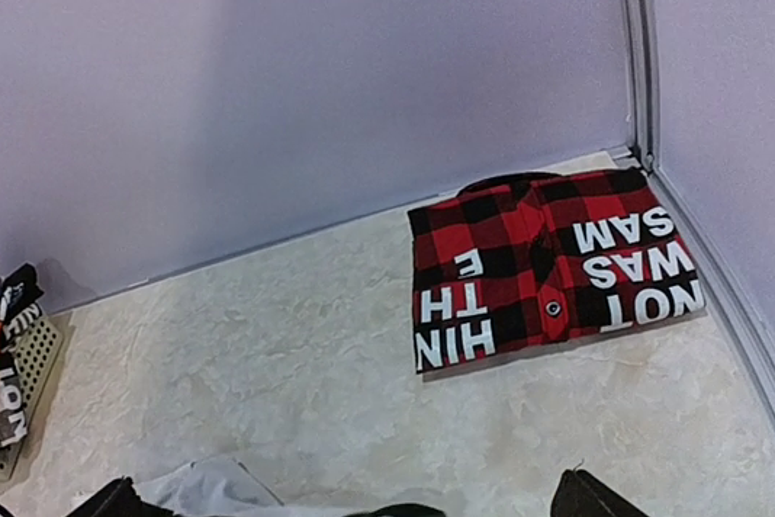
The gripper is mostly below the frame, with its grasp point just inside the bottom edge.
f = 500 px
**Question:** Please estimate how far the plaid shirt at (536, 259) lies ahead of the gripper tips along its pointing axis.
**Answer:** 13.4 in

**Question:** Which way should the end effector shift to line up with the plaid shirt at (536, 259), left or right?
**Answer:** right

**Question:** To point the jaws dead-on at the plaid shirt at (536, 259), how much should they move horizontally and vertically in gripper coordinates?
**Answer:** right by 7.2 in, down by 4.0 in

